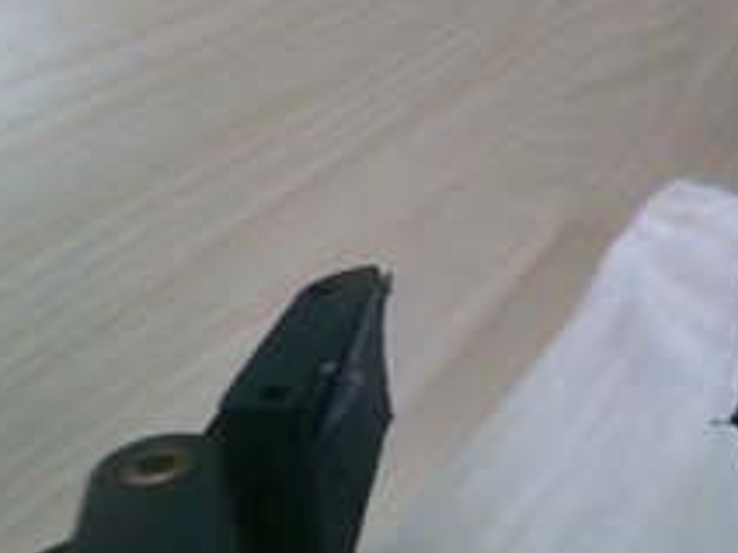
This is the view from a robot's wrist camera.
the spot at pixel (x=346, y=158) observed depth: 233 mm.
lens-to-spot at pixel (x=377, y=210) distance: 224 mm.
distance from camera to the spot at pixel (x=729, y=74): 282 mm.
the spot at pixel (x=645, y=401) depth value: 185 mm.
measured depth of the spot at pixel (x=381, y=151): 236 mm.
